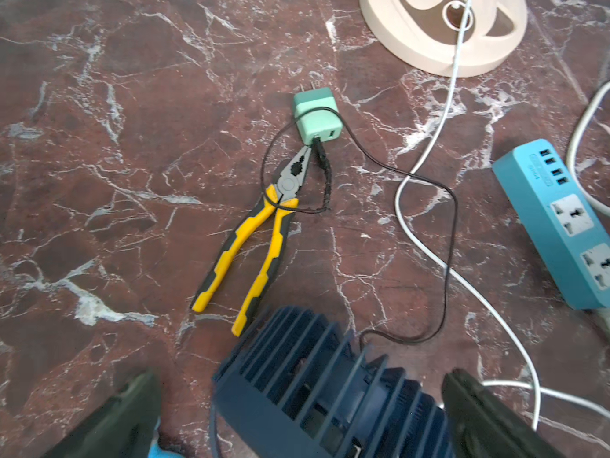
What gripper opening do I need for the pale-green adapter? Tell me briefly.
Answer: I'd estimate 4.4cm.
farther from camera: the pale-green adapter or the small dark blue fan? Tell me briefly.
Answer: I'd go with the pale-green adapter.
